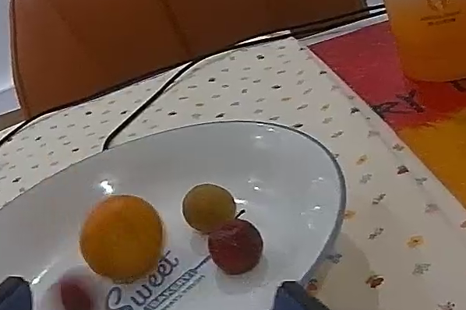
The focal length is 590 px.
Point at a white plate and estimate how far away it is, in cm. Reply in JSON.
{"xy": [287, 186], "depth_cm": 28.1}
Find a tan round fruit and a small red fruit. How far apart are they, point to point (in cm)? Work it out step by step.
Tan round fruit: pixel (209, 207), depth ~ 29.0 cm
Small red fruit: pixel (234, 246), depth ~ 25.7 cm
Offset across the image ~ 1.7 cm
Depth offset = 29.0 - 25.7 = 3.3 cm
Straight-line distance = sqrt(offset across the image**2 + depth offset**2) = sqrt(1.7**2 + 3.3**2) = 3.7 cm
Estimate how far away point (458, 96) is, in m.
0.348
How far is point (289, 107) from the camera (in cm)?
42.0
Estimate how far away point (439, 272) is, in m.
0.211
